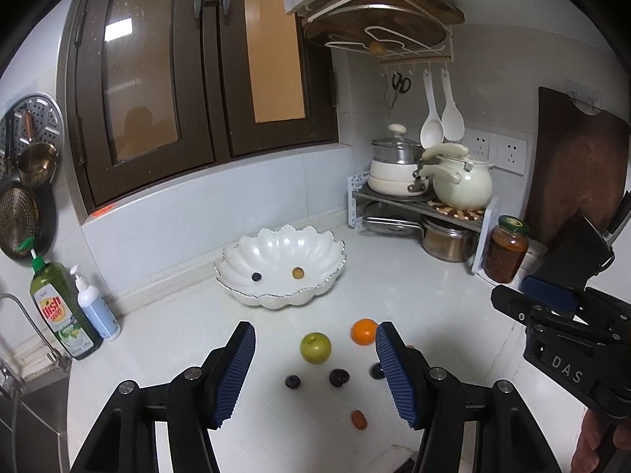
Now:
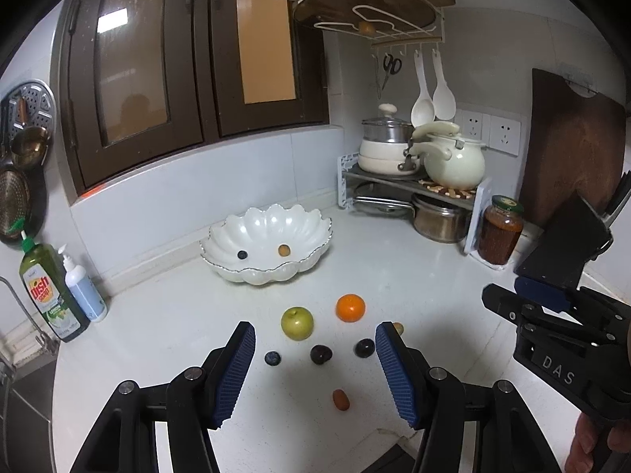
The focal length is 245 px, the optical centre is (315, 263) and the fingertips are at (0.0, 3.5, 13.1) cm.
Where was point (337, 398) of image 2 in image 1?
[355, 418]
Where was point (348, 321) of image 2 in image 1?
[363, 344]
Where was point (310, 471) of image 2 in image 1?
out of view
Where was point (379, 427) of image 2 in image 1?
[394, 444]
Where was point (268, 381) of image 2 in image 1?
[289, 402]
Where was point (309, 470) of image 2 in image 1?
out of view
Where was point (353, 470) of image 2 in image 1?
out of view
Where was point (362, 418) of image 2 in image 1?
[378, 436]
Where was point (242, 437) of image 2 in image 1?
[264, 454]
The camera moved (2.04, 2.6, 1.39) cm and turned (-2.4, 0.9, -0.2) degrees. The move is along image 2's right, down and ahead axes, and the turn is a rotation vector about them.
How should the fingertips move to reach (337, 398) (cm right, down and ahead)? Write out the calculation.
Same point in image 1: (355, 418)
Lens distortion: too large to triangulate
Depth: about 25.8 cm
Right of the camera: about 2.6 cm
Down from the camera: about 16.0 cm
Offset = (right, down, depth) - fingertips = (2.6, 16.0, 25.8) - (0.0, 3.5, 13.1) = (2.6, 12.5, 12.7) cm
Between the fingers? no
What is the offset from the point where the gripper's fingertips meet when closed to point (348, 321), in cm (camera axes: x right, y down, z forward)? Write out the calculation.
Same point in image 1: (363, 344)
Lens distortion: too large to triangulate
Depth: about 36.6 cm
Right of the camera: about 5.0 cm
Down from the camera: about 8.9 cm
Offset = (right, down, depth) - fingertips = (5.0, 8.9, 36.6) - (0.0, 3.5, 13.1) = (5.0, 5.4, 23.5) cm
Between the fingers? no
